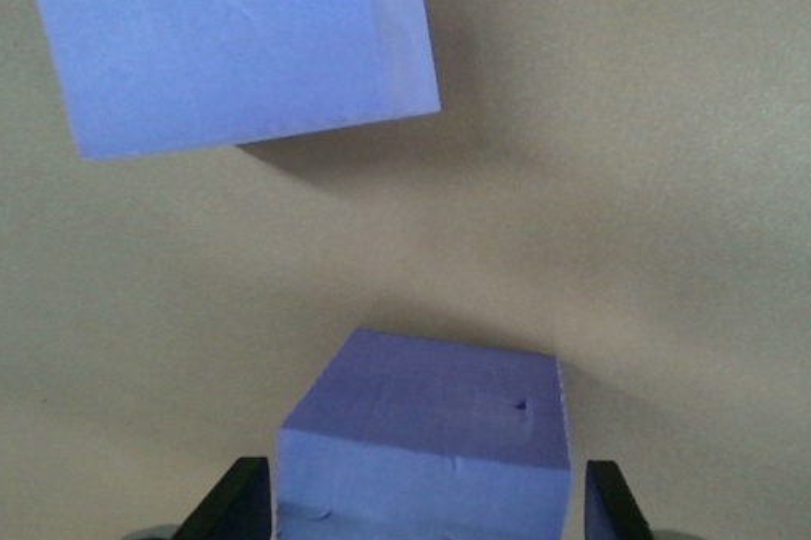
How much do the fingers need to go left or right to get in line with the purple foam cube at column 225, row 7?
1) right 3.0 cm
2) left 3.0 cm

2

In the wrist cam, what up/down offset separates the end effector's pointing axis from the purple foam cube at column 225, row 7?
1) down 11.1 cm
2) up 11.1 cm

2

The purple block at column 425, row 472 relative to the end effector axis, up/down, as seen from the wrist camera?
1) up 2.4 cm
2) down 2.4 cm

1

